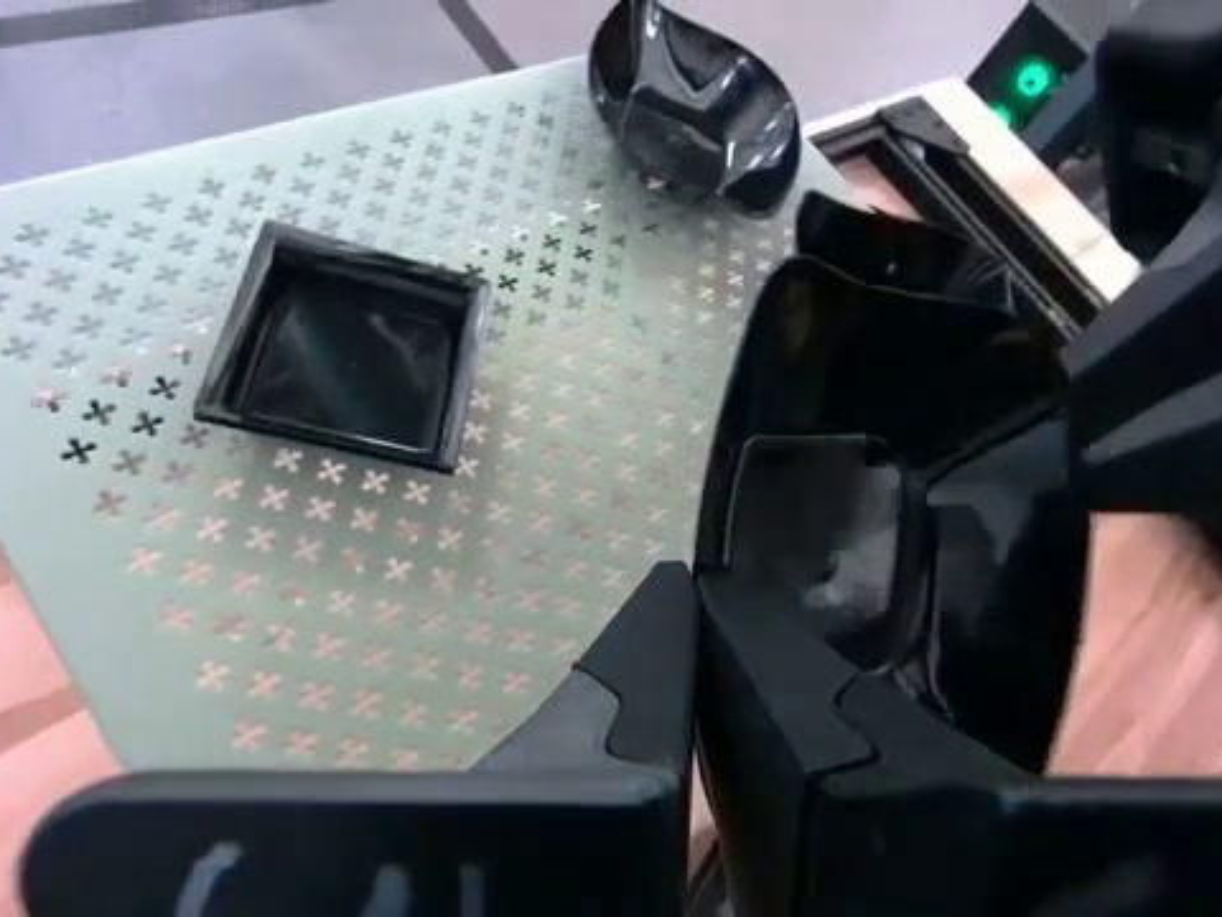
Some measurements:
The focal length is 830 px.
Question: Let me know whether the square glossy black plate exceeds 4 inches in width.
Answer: nope

